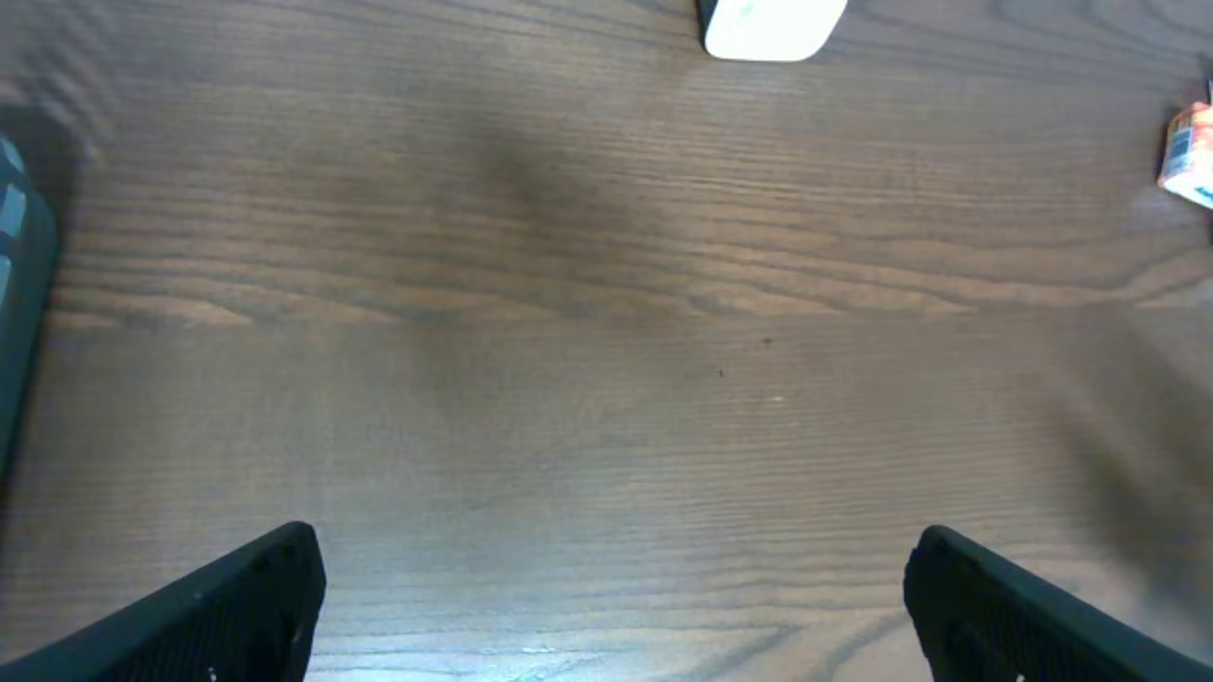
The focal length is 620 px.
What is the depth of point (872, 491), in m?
0.371
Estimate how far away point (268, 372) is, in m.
0.315
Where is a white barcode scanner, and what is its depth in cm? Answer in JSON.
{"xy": [734, 40], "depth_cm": 41.2}
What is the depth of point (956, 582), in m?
0.084
